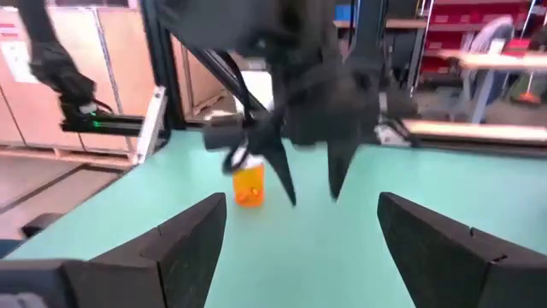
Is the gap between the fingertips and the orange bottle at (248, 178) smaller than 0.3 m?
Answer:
yes
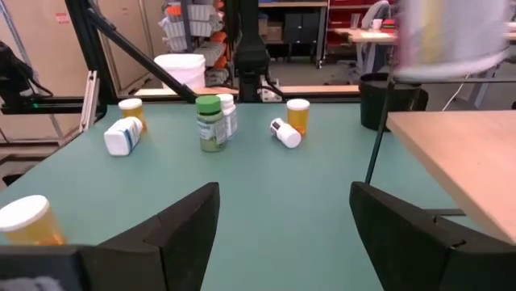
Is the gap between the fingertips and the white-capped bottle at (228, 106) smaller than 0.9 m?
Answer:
yes
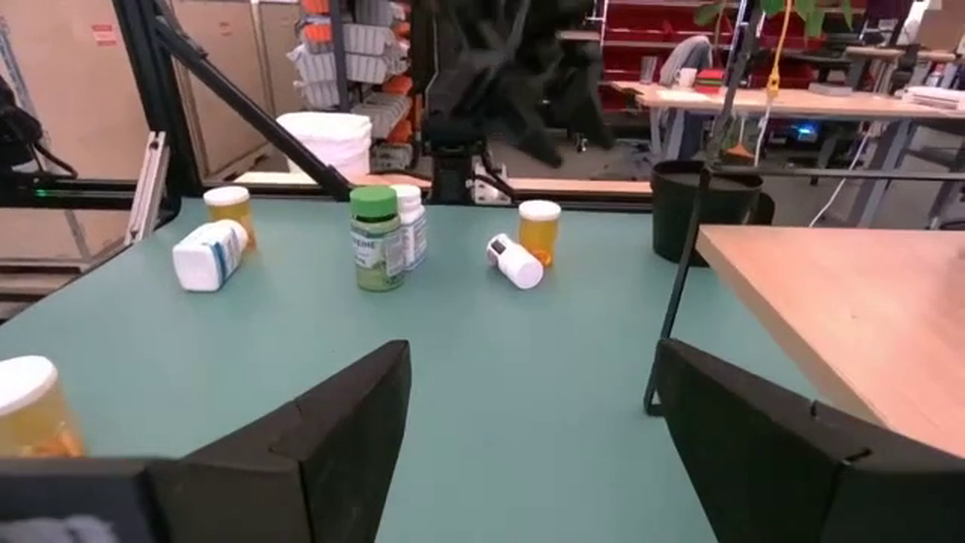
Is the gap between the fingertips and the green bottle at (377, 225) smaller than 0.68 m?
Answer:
yes
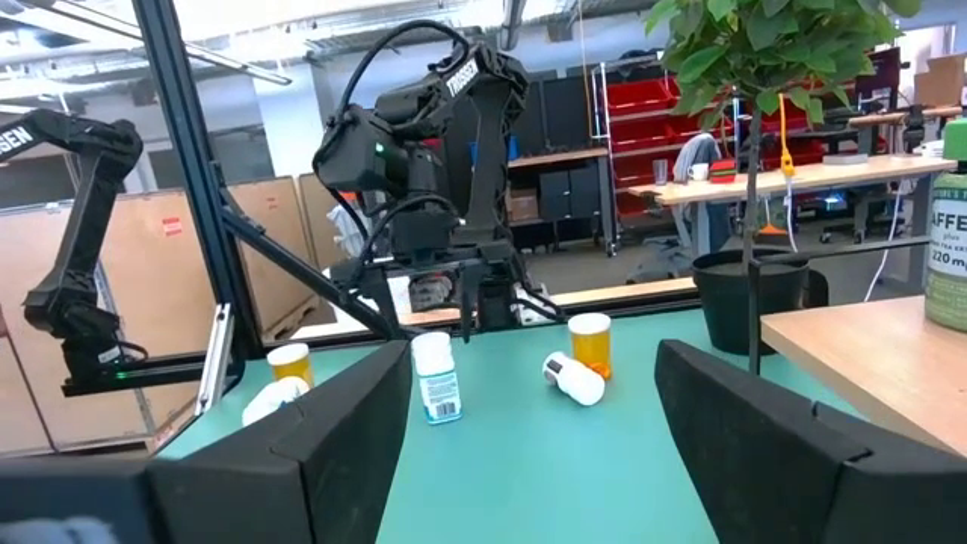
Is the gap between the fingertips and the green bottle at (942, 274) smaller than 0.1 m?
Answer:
no
